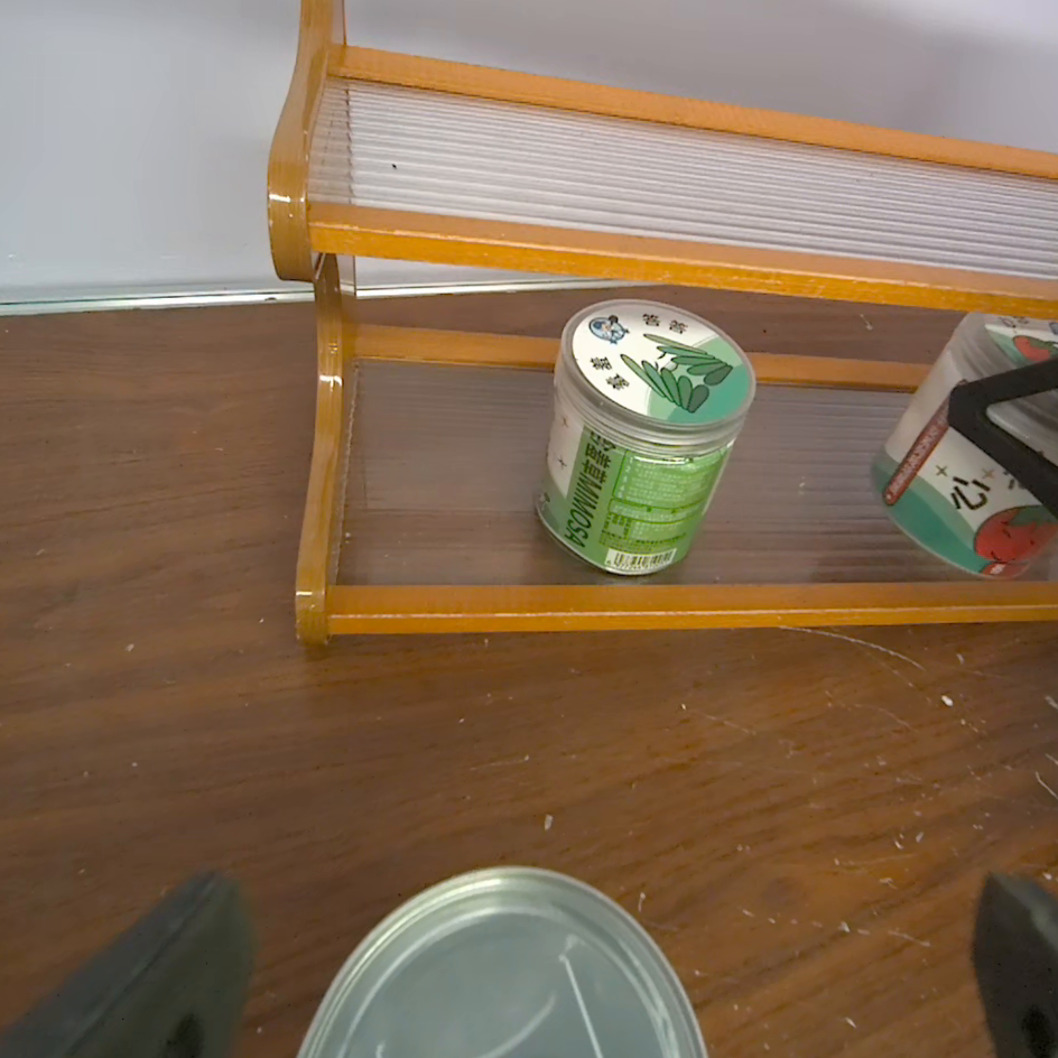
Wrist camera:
Q1. Judging by the image, how wide do you think the tall green-label jar at (655,382) is?
a. 7.4 centimetres
b. 11.9 centimetres
c. 4.6 centimetres
A1. a

Q2. please estimate depth for the tall green-label jar at (655,382)
a. 13.9 centimetres
b. 30.5 centimetres
A2. b

